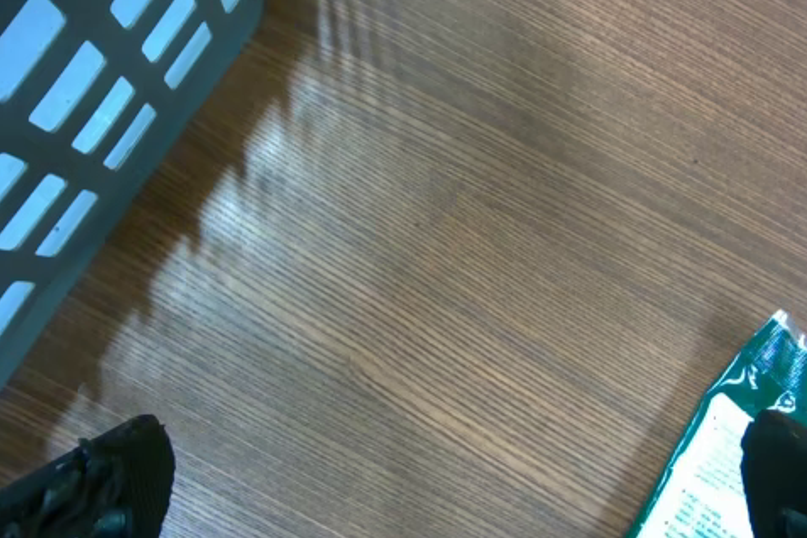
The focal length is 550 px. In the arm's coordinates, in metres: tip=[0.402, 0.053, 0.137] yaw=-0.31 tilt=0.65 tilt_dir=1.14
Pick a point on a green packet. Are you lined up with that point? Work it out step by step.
Green packet: at (782, 376)
Going straight down, the gripper lands at: (422, 390)
Offset right in the picture ≈ 0.164 m
Offset up in the picture ≈ 0.007 m
Picture right, in the arm's axes = (cos(yaw), sin(yaw)) = (cos(-0.31), sin(-0.31)) = (0.952, -0.305)
Picture up, in the arm's axes = (-sin(yaw), cos(yaw)) = (0.305, 0.952)
Move = offset right · picture right + offset up · picture up = 0.164 · (0.952, -0.305) + 0.007 · (0.305, 0.952) = (0.158, -0.043) m
Target = tip + move = (0.402, 0.053) + (0.158, -0.043) = (0.560, 0.010) m
Distance to move = √(0.158² + (-0.043)²) = 0.164 m
Lined up (within 0.02 m)? 0.164 ≥ 0.02, so no
